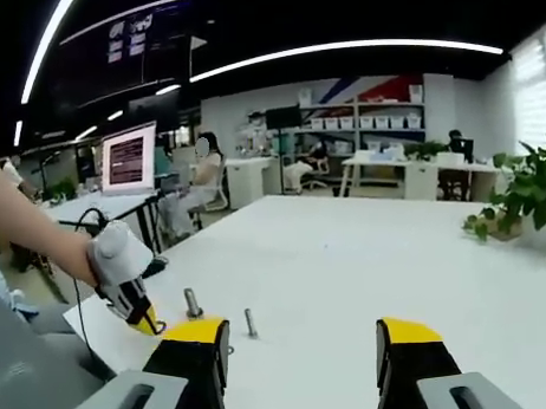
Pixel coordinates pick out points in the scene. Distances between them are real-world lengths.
- pixel (363,201) to pixel (182,291) dist: 0.919 m
- pixel (469,82) distance to camera: 3.501 m
- excess range of pixel (228,206) relative to pixel (439,326): 3.695 m
- closer one (pixel (147,59), pixel (182,291)): Pixel (182,291)
- viewer distance to pixel (389,93): 4.464 m
- distance pixel (439,326) to pixel (469,82): 5.663 m
- distance from pixel (228,206) to pixel (389,93): 3.952 m
